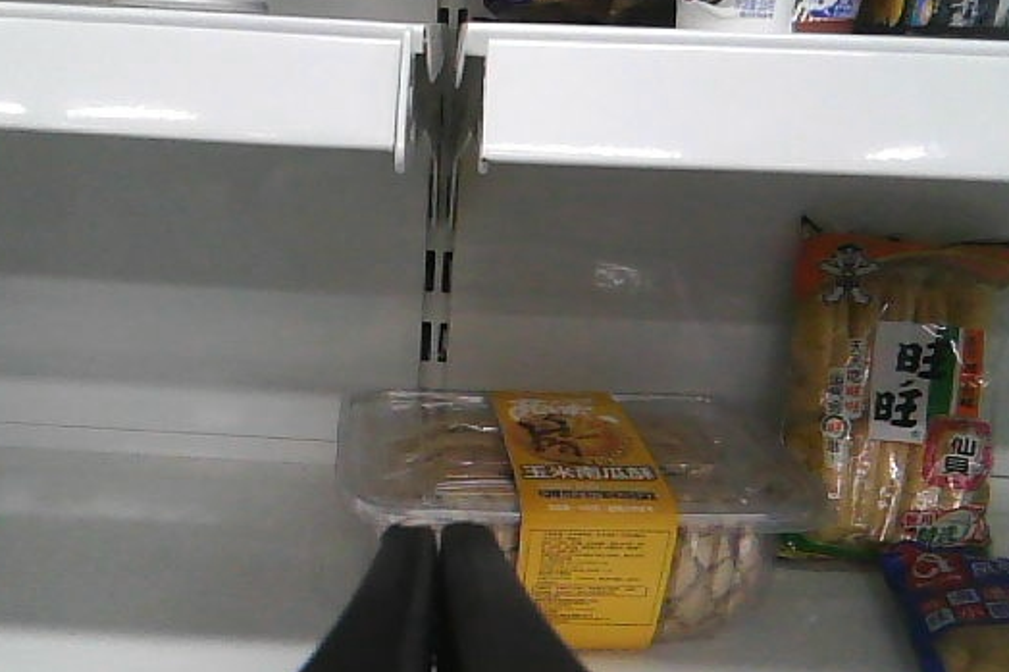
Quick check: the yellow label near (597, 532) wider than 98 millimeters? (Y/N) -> N
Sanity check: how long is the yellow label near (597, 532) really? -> 143 millimeters
